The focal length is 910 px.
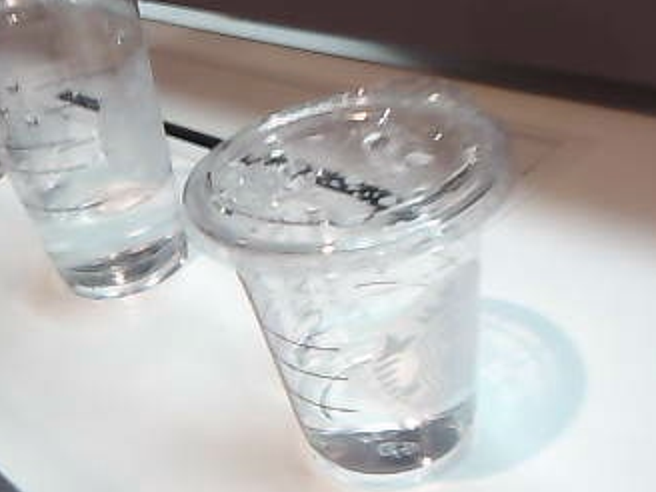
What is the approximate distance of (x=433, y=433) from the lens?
294 millimetres

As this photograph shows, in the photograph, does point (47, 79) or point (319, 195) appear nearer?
point (319, 195)

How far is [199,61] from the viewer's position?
0.694 m

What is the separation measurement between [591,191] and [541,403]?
15.2cm

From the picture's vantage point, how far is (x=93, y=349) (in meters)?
0.398

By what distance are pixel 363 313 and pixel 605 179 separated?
0.778ft

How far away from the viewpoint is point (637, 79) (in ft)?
1.576

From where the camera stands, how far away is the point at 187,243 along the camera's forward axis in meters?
0.464

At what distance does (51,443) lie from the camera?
34.9cm

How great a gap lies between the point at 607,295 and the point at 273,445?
0.149 meters

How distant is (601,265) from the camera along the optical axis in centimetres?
38.9

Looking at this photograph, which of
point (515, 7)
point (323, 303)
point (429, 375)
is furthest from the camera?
point (515, 7)

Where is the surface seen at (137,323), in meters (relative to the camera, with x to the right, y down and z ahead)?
(-0.087, 0.035, 0.410)

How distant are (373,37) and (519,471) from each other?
37.1cm

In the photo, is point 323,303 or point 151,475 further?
point 151,475

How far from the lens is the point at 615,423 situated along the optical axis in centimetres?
30.9

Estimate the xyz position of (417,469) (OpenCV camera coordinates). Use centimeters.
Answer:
(3.0, 7.4, 29.9)

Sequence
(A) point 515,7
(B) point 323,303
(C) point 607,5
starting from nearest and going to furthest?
1. (B) point 323,303
2. (C) point 607,5
3. (A) point 515,7

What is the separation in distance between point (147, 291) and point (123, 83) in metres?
0.100

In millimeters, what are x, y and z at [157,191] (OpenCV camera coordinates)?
(-80, -26, 424)

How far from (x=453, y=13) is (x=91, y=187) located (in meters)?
0.255

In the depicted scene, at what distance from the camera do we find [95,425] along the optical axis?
35.3 cm

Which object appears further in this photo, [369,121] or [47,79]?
[47,79]
